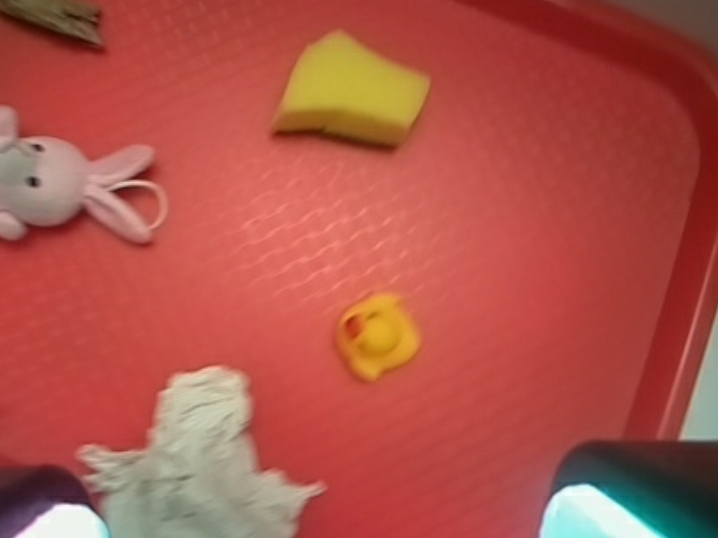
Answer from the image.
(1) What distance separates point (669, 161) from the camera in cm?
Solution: Point (669, 161) sits about 30.3 cm away.
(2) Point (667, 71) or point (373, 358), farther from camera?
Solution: I'd go with point (667, 71).
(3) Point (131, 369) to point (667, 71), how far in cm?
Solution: roughly 30.0 cm
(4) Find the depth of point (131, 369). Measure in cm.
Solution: Around 25.2 cm.
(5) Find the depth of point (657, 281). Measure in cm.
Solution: 29.4 cm or so.
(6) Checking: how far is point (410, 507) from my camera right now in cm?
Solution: Looks like 26.5 cm.
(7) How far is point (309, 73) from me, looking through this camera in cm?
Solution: About 25.3 cm from the camera.
